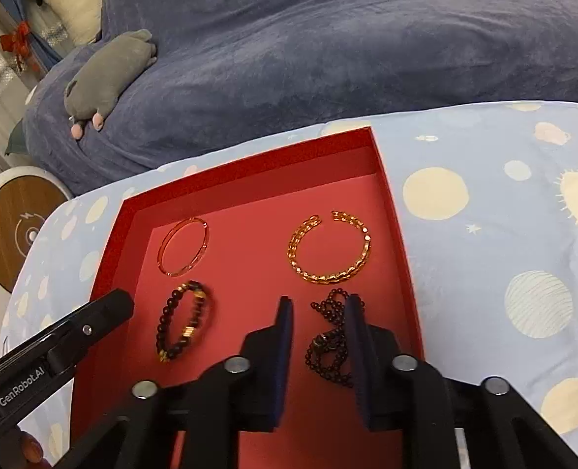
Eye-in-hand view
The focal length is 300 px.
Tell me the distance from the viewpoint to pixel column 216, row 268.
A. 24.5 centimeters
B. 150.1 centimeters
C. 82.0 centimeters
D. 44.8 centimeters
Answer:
A.
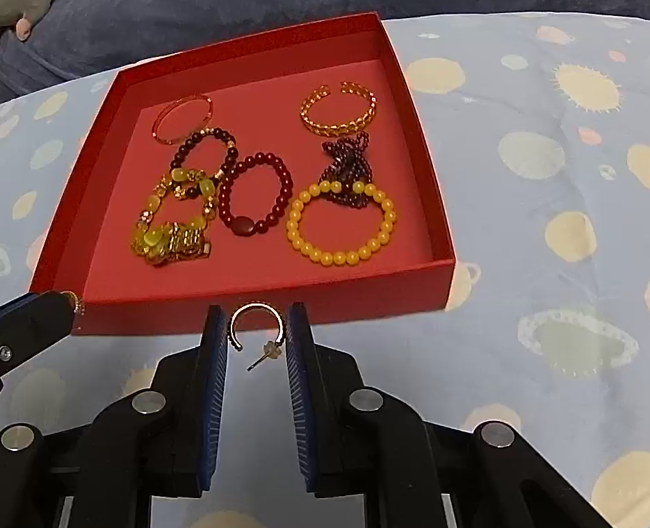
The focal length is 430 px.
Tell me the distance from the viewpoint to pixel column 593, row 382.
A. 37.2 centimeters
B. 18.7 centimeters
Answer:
B.
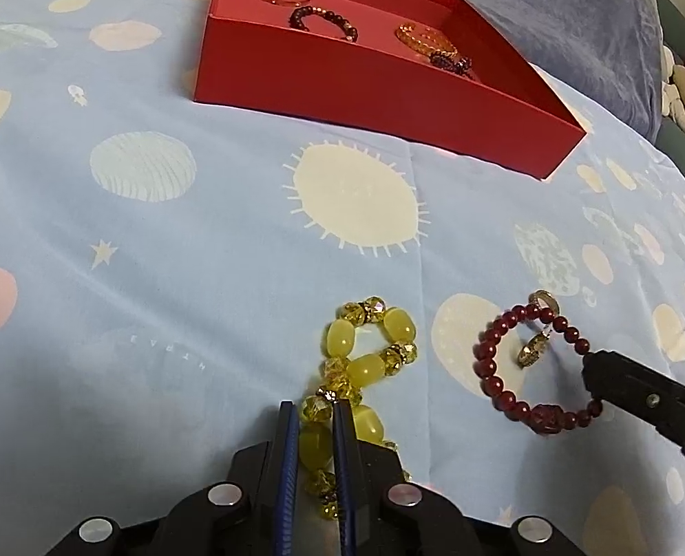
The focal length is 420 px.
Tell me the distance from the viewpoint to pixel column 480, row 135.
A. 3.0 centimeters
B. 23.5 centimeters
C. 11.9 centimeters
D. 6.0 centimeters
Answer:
B.
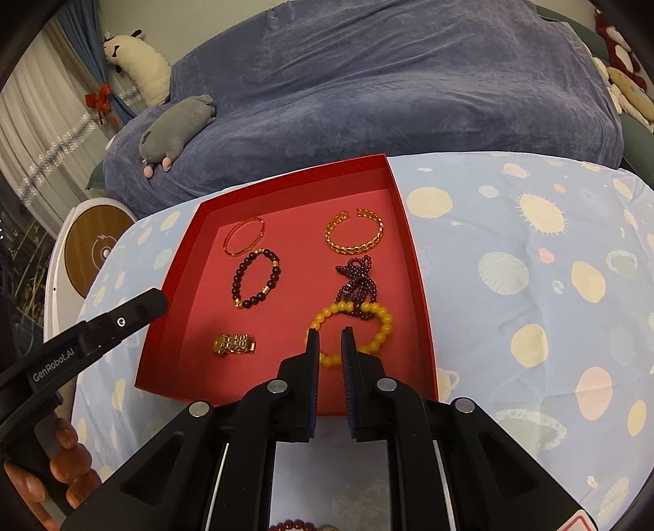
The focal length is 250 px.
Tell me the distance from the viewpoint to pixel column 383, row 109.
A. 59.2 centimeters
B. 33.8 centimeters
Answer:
A.
